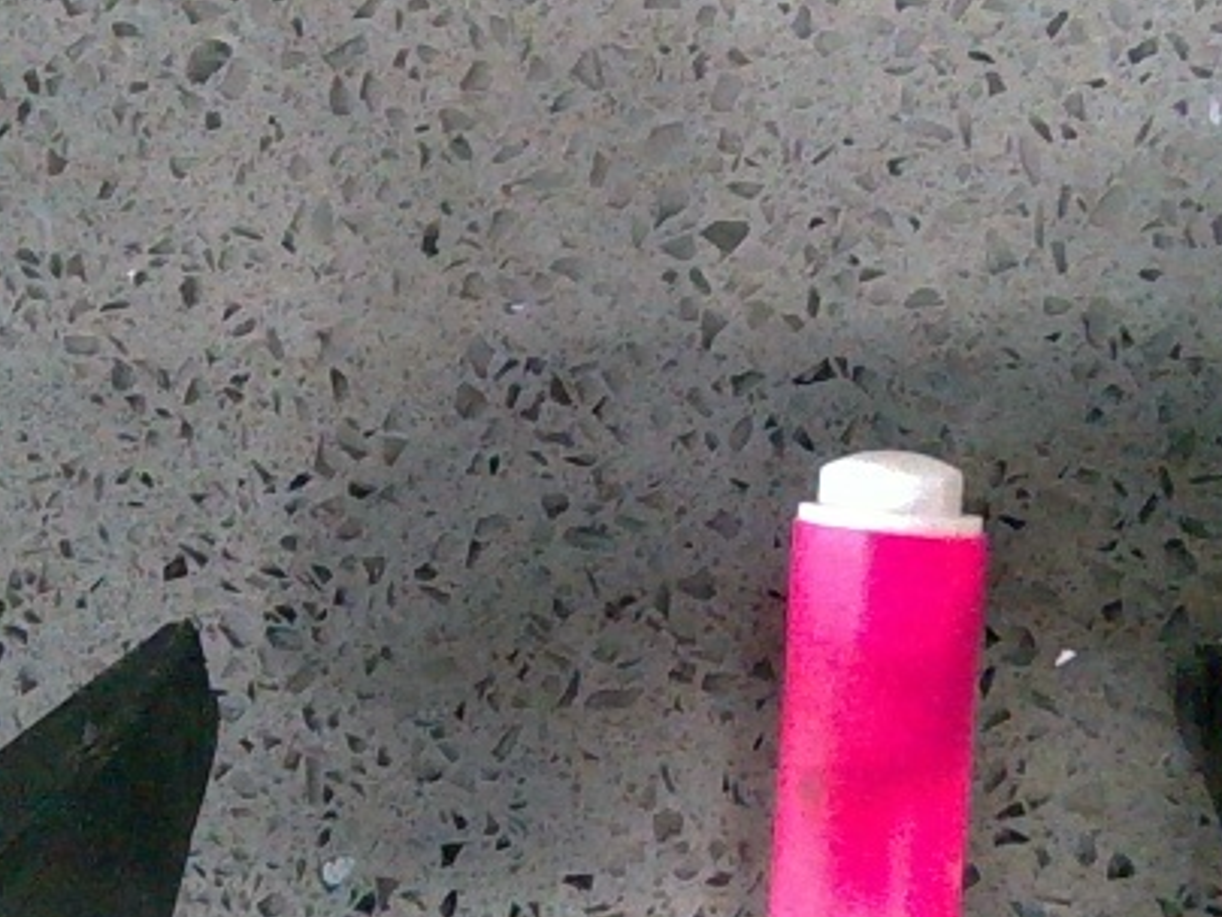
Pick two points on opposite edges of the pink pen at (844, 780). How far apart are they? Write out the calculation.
Actual size: about 1.5 cm
Opposite edges: (777, 776), (967, 788)
Size in pixels = sqrt((967 - 777)^2 + (788 - 776)^2) = 190 px
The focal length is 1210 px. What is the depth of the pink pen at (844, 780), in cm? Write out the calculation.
Depth = focal length * actual size / size in pixels = 1210 * 1.5 / 190 = 9.6 cm
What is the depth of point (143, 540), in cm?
11.5
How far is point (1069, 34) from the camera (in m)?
0.105
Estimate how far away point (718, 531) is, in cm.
10.8
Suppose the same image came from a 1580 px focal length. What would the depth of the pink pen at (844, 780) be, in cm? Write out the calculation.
Depth = focal length * actual size / size in pixels = 1580 * 1.5 / 190 = 12.5 cm
